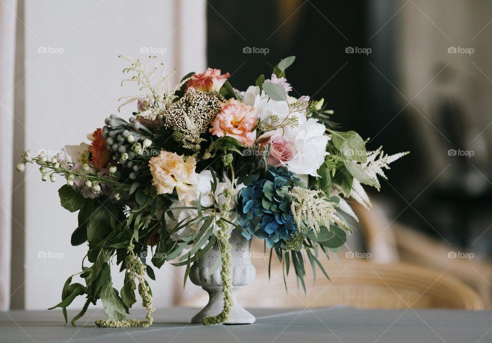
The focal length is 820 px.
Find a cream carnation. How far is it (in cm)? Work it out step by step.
Location: (174, 175)
Endpoints: (154, 156), (196, 195)
Size in pixels = √((196 - 154)² + (195 - 156)²) = 57 px
Actual size ≈ 8.1 cm
Depth = focal length × actual size / size in pixels = 820 × 8.1 / 57 = 116.5 cm
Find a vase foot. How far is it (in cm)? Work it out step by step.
Location: (219, 307)
Endpoints: (202, 308), (254, 316)
Size in pixels = √((254 - 202)² + (316 - 308)²) = 53 px
Actual size ≈ 8.2 cm
Depth = focal length × actual size / size in pixels = 820 × 8.2 / 53 = 126.9 cm
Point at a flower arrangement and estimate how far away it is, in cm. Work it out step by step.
Location: (205, 182)
Endpoints: (63, 207), (402, 154)
Size in pixels = √((402 - 63)² + (207 - 154)²) = 343 px
Actual size ≈ 51.1 cm
Depth = focal length × actual size / size in pixels = 820 × 51.1 / 343 = 122.2 cm
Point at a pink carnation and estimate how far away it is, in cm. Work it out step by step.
Location: (235, 122)
Endpoints: (219, 113), (255, 133)
Size in pixels = √((255 - 219)² + (133 - 113)²) = 41 px
Actual size ≈ 6.1 cm
Depth = focal length × actual size / size in pixels = 820 × 6.1 / 41 = 122.0 cm
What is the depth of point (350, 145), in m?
1.294
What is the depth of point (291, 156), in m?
1.218
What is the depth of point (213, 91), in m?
1.263
